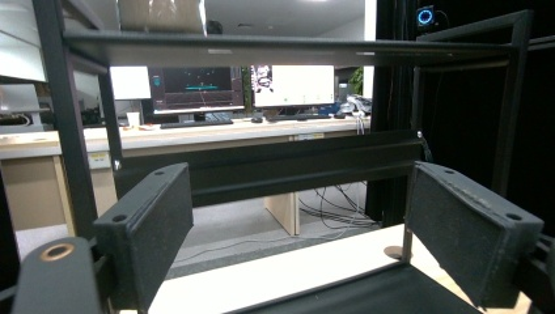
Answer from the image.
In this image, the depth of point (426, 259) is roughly 43 centimeters.
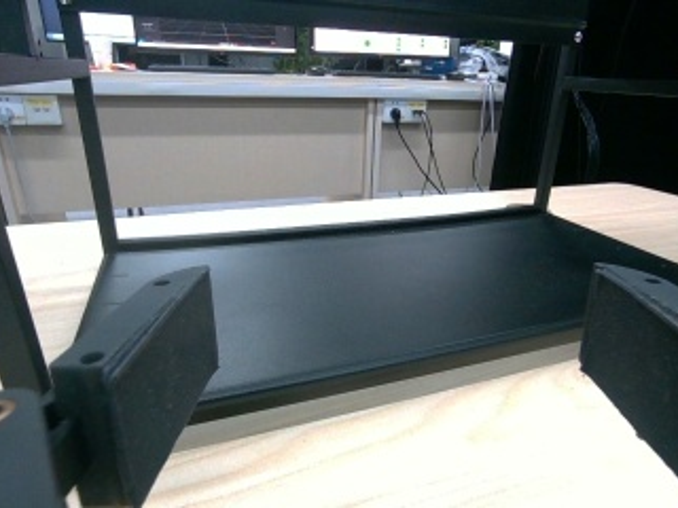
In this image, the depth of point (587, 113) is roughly 124 centimeters.
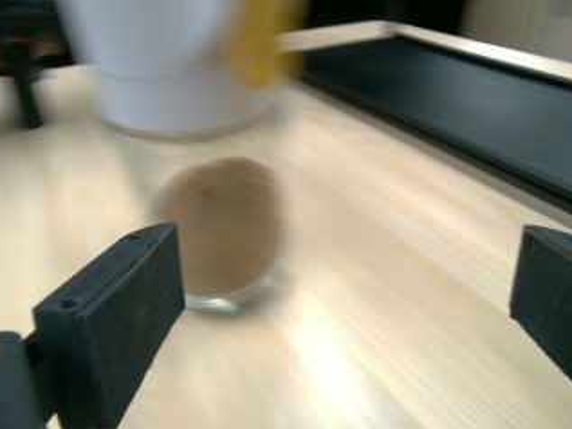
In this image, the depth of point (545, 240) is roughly 8 centimeters.
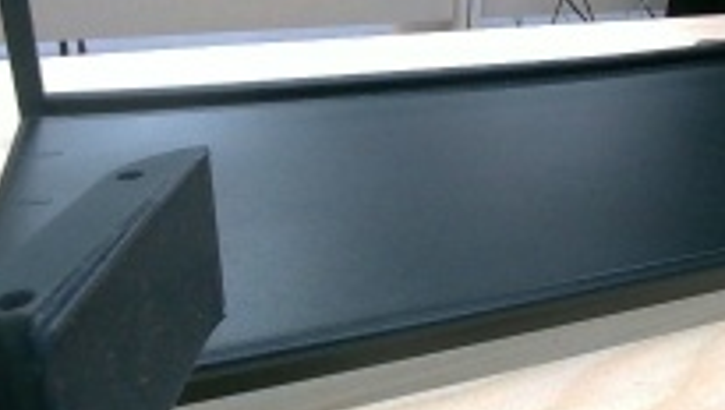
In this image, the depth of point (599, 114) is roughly 32 centimeters.
